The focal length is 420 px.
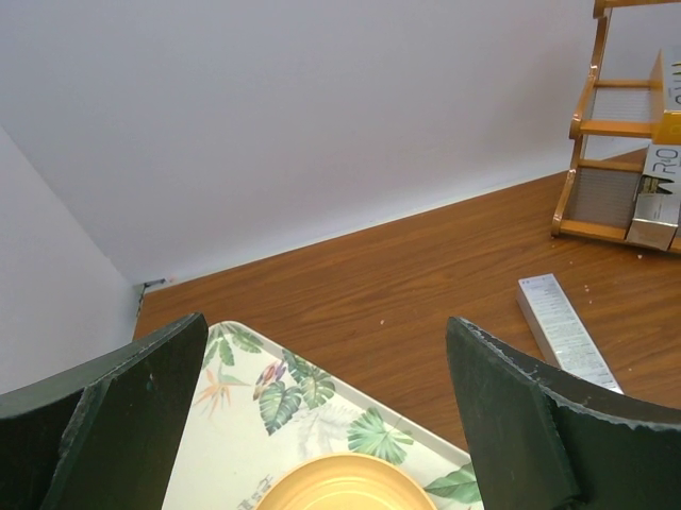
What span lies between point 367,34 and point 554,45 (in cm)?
28.8

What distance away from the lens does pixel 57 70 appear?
526mm

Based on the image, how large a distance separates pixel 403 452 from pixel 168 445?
0.368 metres

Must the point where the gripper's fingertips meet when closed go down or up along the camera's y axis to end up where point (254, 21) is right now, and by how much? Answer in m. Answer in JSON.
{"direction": "up", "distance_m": 0.329}

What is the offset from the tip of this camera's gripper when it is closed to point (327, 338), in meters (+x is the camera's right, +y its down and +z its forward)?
(-0.020, 0.086, 0.424)

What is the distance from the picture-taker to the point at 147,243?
716 mm

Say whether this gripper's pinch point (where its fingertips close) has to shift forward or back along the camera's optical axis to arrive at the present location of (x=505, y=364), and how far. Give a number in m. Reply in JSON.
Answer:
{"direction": "back", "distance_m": 0.052}

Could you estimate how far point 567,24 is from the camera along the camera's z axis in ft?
1.964

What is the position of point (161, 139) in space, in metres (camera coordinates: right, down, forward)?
(-0.274, -0.175, 0.605)

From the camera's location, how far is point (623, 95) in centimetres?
56.9

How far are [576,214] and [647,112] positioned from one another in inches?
6.16

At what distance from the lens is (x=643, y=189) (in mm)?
551

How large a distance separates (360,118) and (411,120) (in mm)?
83

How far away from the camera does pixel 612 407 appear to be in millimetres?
70

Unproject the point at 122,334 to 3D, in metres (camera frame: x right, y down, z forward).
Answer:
(-0.379, 0.128, 0.695)

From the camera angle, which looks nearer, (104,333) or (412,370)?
(412,370)

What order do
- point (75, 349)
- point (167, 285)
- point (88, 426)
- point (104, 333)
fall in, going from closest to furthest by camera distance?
point (88, 426) → point (75, 349) → point (104, 333) → point (167, 285)

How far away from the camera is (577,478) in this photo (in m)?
0.067

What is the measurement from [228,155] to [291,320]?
271mm

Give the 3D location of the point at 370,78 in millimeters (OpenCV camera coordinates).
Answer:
(34, -262, 600)

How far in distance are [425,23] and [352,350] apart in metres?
0.455

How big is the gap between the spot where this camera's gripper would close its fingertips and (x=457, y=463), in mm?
343

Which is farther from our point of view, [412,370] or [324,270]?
[324,270]

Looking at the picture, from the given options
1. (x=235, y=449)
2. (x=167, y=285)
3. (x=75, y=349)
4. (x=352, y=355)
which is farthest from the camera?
(x=167, y=285)

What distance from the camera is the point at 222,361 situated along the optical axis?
57.6cm

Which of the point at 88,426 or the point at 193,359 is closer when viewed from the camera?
the point at 88,426

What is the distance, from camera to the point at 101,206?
25.85 inches
